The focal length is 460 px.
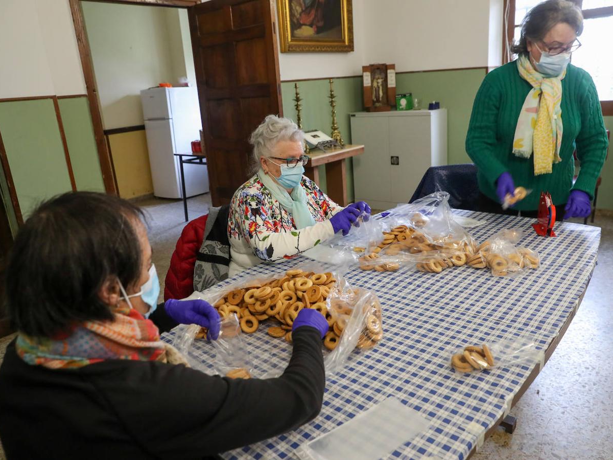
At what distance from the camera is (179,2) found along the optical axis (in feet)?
12.7

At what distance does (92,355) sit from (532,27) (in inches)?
80.1

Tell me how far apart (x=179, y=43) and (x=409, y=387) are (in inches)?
255

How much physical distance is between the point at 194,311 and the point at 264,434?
550mm

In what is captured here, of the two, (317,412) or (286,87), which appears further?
(286,87)

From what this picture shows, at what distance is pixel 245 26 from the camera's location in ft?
12.1

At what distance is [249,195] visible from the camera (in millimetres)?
1863

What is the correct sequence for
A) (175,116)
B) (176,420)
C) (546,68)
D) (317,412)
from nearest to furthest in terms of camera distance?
(176,420), (317,412), (546,68), (175,116)

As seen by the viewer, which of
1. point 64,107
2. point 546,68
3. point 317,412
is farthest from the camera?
point 64,107

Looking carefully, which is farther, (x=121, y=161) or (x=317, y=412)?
(x=121, y=161)

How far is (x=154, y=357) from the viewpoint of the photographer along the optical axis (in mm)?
840

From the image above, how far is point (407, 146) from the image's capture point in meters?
4.83

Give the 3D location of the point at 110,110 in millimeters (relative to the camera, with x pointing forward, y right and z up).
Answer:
(6116, -2597, 1588)

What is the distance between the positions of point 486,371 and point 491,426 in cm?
17

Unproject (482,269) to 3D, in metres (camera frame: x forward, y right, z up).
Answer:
(1.58, 0.61, -0.13)

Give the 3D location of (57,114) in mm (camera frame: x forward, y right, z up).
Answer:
(3095, -1666, 772)

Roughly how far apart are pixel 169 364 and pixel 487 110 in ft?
5.84

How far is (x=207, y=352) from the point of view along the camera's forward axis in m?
1.19

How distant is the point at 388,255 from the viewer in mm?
1708

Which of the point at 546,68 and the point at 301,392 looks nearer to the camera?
the point at 301,392

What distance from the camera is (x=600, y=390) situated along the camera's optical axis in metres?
2.12

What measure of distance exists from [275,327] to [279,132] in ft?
3.27

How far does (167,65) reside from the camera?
6589 mm
